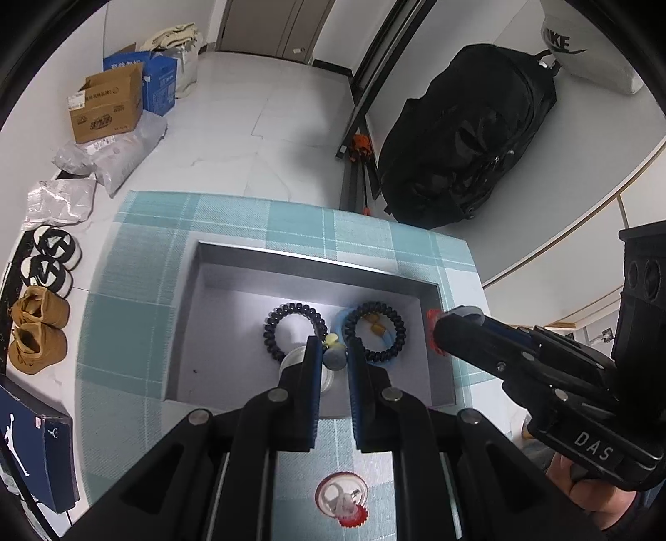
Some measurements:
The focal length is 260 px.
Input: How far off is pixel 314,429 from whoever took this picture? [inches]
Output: 2.7 in.
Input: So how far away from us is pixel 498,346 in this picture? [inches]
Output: 3.7 in.
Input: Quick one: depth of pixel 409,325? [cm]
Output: 21.5 cm.
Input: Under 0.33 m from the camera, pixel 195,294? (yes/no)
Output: Yes.
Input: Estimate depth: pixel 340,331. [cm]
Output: 20.5 cm.
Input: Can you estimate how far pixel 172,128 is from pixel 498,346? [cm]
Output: 123.9 cm.
